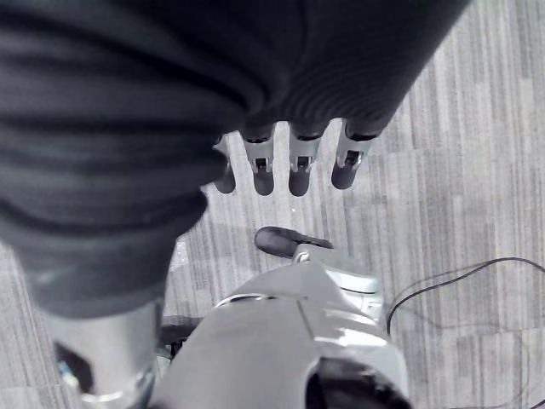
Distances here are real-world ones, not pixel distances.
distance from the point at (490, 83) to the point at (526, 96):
8.8 cm.
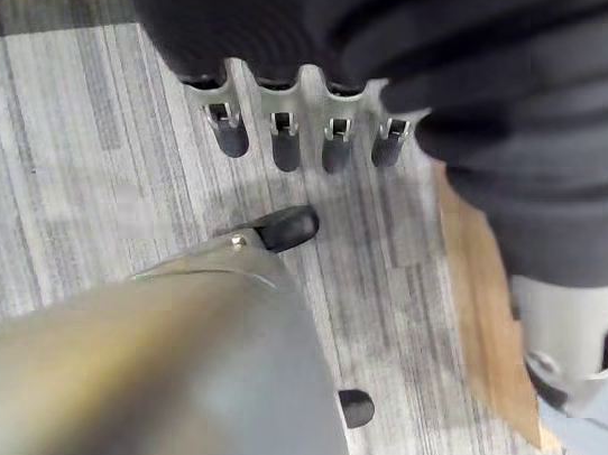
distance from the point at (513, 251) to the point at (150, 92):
65.1 cm.
